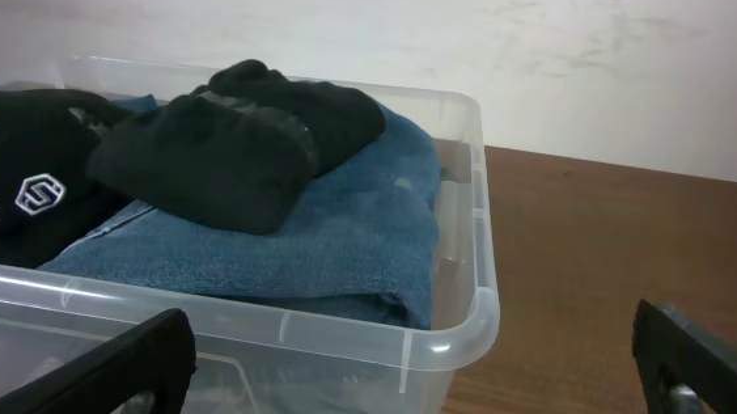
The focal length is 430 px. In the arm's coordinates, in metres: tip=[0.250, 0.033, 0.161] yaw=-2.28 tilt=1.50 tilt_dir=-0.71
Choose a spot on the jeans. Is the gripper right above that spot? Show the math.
Jeans: pixel (334, 231)
Going straight down, the gripper lands: below the picture
Offset right in the picture ≈ -0.028 m
Offset up in the picture ≈ 0.101 m
Picture right, in the arm's axes = (cos(yaw), sin(yaw)) = (cos(-2.28), sin(-2.28)) = (-0.651, -0.759)
Picture up, in the arm's axes = (-sin(yaw), cos(yaw)) = (0.759, -0.651)
Move = offset right · picture right + offset up · picture up = -0.028 · (-0.651, -0.759) + 0.101 · (0.759, -0.651) = (0.095, -0.044) m
Target = tip + move = (0.250, 0.033) + (0.095, -0.044) = (0.345, -0.011) m
Length of the move = √(0.095² + (-0.044)²) = 0.105 m
Lined up (within 0.02 m)? 0.105 ≥ 0.02, so no
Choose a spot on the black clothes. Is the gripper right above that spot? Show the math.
Black clothes: pixel (242, 146)
Going straight down, the gripper lands: below the picture
Offset right in the picture ≈ -0.082 m
Offset up in the picture ≈ 0.140 m
Picture right, in the arm's axes = (cos(yaw), sin(yaw)) = (cos(-2.28), sin(-2.28)) = (-0.651, -0.759)
Picture up, in the arm's axes = (-sin(yaw), cos(yaw)) = (0.759, -0.651)
Move = offset right · picture right + offset up · picture up = -0.082 · (-0.651, -0.759) + 0.140 · (0.759, -0.651) = (0.160, -0.029) m
Target = tip + move = (0.250, 0.033) + (0.160, -0.029) = (0.410, 0.004) m
Length of the move = √(0.160² + (-0.029)²) = 0.163 m
Lined up (within 0.02 m)? 0.163 ≥ 0.02, so no
